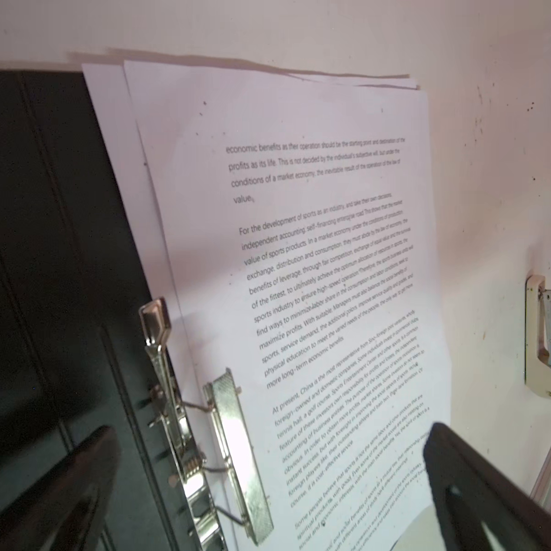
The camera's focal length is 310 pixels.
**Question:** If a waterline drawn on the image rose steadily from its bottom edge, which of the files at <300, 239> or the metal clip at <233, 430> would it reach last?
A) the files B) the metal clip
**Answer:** A) the files

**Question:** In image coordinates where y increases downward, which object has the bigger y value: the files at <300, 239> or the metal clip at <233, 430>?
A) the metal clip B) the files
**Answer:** A) the metal clip

